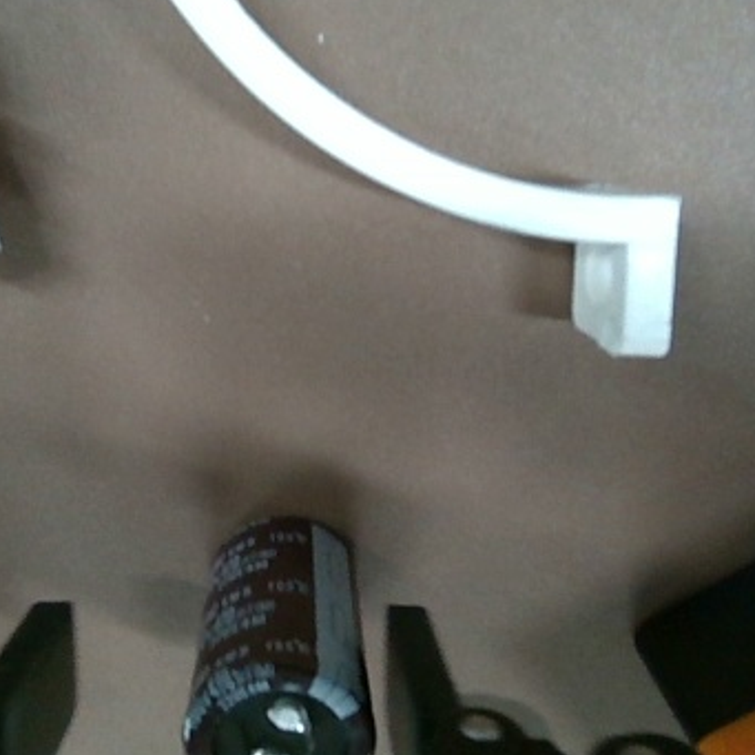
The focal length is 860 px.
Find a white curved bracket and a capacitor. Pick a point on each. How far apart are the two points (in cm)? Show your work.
White curved bracket: pixel (348, 131), depth ≈ 12.0 cm
Capacitor: pixel (275, 663), depth ≈ 12.9 cm
Difference across the image ≈ 7.8 cm
Depth difference = 12.9 - 12.0 = 0.9 cm
Straight-line distance = √(difference across the image² + depth difference²) = √(7.8² + 0.9²) = 7.9 cm
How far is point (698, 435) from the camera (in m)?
0.160
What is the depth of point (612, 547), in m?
0.168
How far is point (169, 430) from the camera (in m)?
0.161
